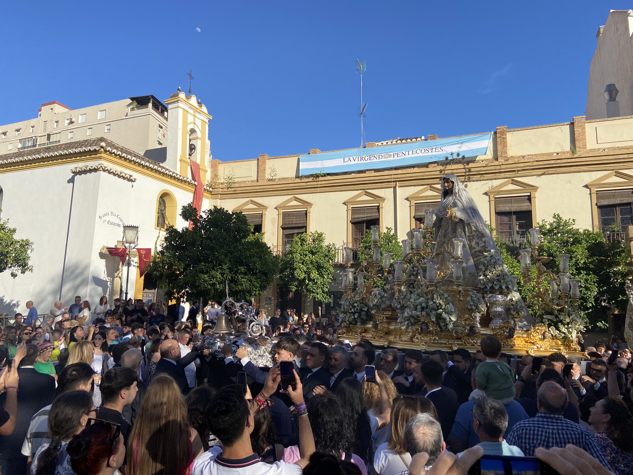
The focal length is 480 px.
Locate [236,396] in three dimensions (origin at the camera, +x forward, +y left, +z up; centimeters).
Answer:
(265, 44, -88)

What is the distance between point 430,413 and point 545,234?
18.4 metres

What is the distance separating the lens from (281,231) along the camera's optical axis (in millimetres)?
24547

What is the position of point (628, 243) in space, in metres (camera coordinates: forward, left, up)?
(17.48, -11.40, -0.21)

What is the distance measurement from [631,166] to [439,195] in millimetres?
7704

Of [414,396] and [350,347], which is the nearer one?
[414,396]

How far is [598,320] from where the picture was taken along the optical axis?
18188mm

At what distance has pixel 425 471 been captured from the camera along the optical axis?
93.1 inches

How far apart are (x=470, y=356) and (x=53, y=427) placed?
4943 mm

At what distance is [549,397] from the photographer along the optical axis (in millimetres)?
3141

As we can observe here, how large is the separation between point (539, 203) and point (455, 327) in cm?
1463

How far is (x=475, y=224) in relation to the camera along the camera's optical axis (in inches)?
382

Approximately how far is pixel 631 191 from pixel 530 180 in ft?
12.5

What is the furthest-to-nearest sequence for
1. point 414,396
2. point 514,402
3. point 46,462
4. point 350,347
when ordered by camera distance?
point 350,347 → point 514,402 → point 414,396 → point 46,462

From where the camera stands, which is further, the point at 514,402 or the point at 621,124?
the point at 621,124

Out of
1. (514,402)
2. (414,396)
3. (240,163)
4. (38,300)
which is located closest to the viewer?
(414,396)

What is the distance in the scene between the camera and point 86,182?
18.8 m

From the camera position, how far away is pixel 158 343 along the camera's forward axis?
5871 mm

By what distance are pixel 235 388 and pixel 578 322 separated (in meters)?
8.17

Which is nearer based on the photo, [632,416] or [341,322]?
[632,416]

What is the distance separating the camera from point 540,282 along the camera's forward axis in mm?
9344

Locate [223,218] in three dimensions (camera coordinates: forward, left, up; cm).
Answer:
(1792, 347, 70)

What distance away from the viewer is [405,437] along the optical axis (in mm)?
2734
